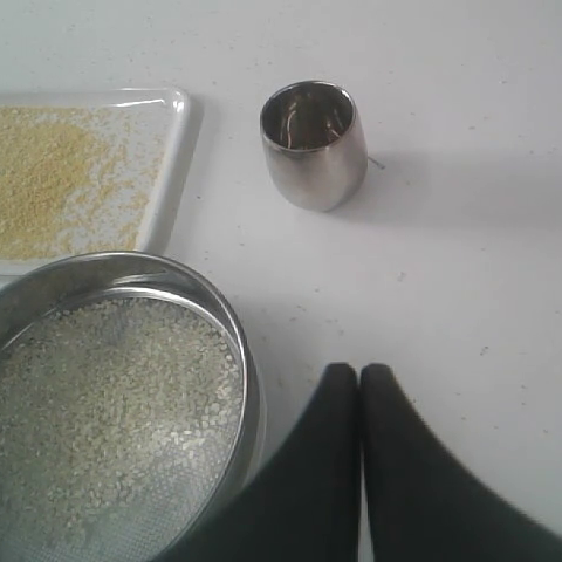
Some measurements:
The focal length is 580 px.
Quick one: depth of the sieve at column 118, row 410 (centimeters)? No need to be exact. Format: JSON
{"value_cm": 33}

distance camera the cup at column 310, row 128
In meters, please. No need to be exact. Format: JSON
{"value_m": 0.44}

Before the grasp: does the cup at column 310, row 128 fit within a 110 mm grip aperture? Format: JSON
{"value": true}

